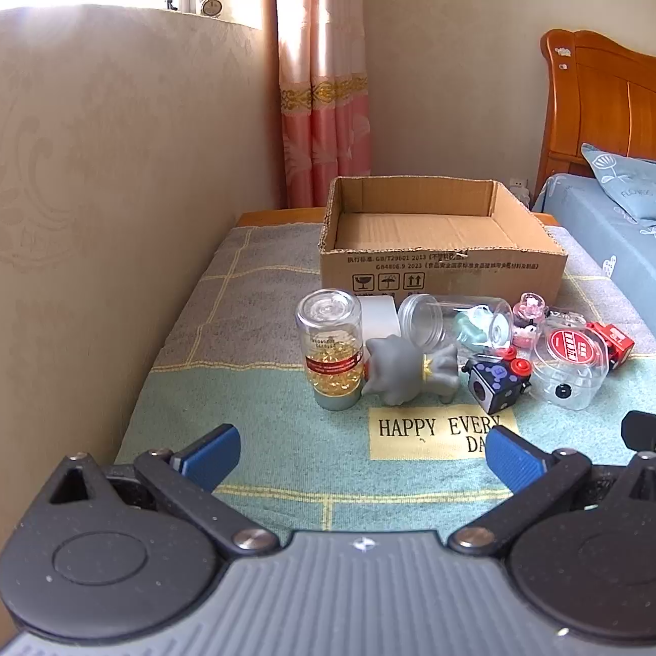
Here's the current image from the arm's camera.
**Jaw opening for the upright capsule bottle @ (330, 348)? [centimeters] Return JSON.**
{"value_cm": 4.4}

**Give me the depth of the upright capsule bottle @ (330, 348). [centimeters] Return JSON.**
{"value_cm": 25.4}

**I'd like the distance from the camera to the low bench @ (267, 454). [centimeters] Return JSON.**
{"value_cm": 26.8}

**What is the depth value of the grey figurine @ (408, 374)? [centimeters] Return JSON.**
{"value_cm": 28.2}

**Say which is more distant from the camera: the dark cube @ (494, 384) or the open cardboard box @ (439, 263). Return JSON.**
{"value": "open cardboard box"}

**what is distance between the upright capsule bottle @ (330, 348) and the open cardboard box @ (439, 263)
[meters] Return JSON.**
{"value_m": 0.151}

